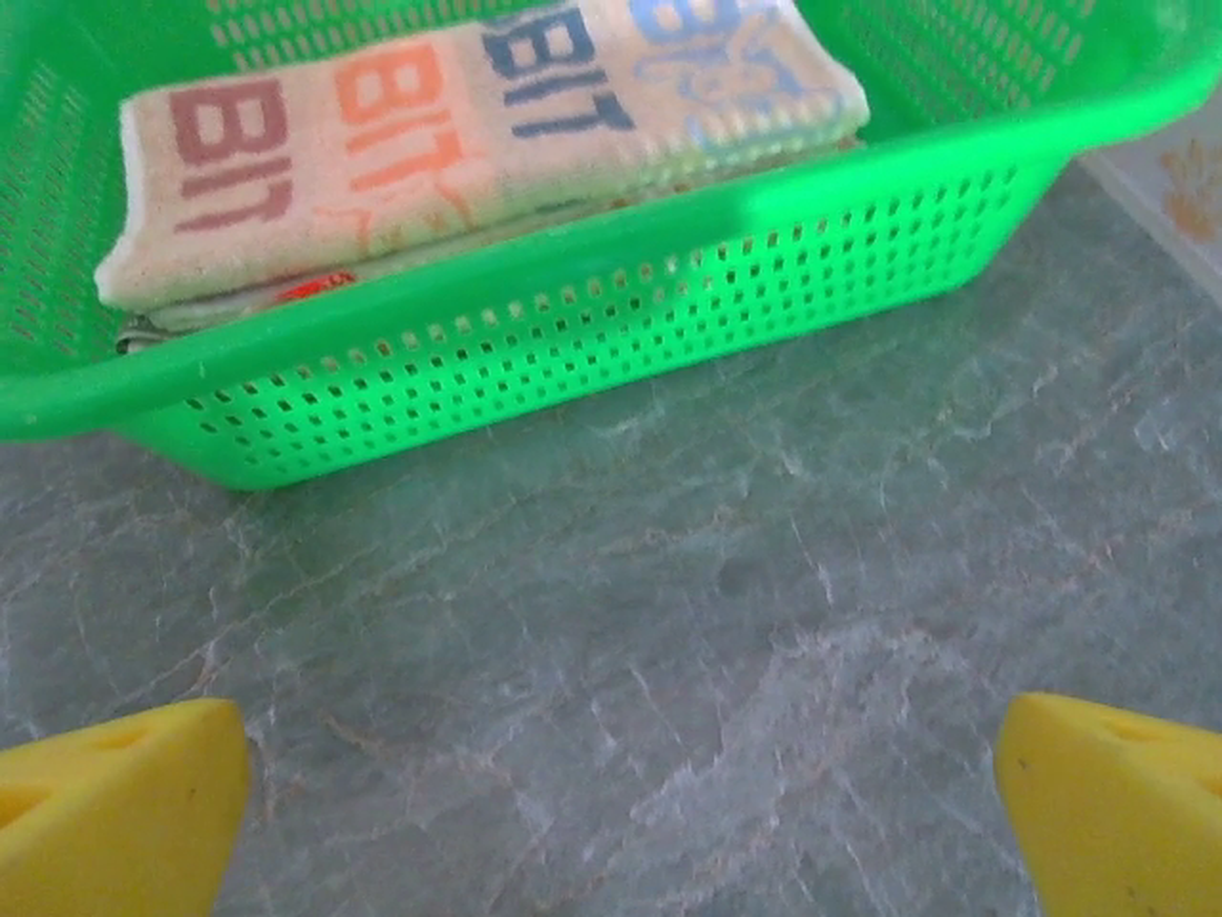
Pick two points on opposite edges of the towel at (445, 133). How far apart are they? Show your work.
Actual size ≈ 25.8 cm
Endpoints: (128, 205), (823, 49)
Size in the image = √((823 - 128)² + (205 - 49)²) = 712 px
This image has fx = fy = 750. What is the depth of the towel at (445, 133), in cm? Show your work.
Depth = focal length × actual size / size in the image = 750 × 25.8 / 712 = 27.2 cm
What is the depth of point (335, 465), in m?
0.249
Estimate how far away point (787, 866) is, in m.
0.184
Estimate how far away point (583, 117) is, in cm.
26.3
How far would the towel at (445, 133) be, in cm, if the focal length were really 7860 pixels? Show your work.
Depth = focal length × actual size / size in the image = 7860 × 25.8 / 712 = 284.8 cm
